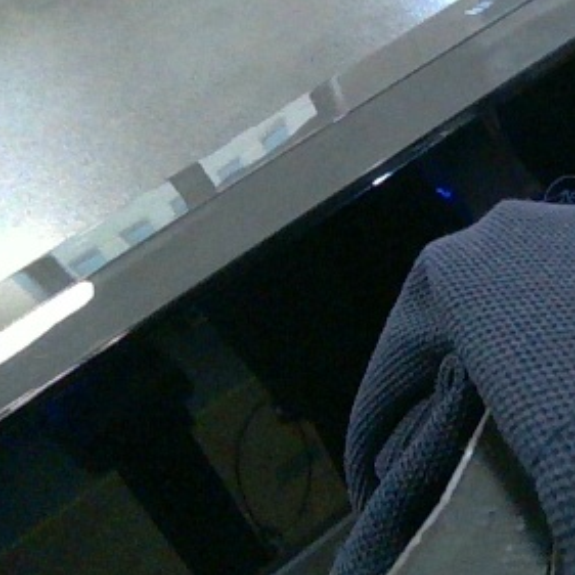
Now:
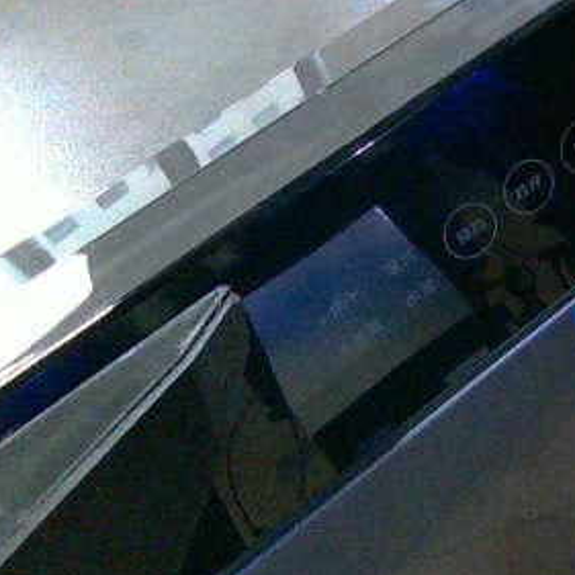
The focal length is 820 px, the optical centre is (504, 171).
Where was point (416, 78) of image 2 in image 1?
[523, 53]
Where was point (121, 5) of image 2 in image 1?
out of view
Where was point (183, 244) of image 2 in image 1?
[305, 202]
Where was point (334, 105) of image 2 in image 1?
[442, 77]
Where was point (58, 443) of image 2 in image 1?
on the gripper
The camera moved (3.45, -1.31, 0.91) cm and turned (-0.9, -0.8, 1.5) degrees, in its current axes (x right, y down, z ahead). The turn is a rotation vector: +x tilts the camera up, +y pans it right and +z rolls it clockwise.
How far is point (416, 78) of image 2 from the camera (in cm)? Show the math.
Match in image 1: (523, 53)
Lens distortion: small
With the camera's turn undone = (523, 53) rotated by (0.9, 0.8, -1.5) degrees = (531, 39)
Parallax in x = 531 − 416 = 115 px
Pixels from centre = 531 − 504 = 27 px
Depth = (focal length × move right − pixels from centre × move ahead) / parallax = (820 × 3.45 − 27 × 0.91) / 115 = (2829 − 24.57) / 115 = 2804.43 / 115 = 24.4 cm
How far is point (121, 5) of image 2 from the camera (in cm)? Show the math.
Match in image 1: out of view, so can't triangulate
Estimated depth ≈ 37.5 cm
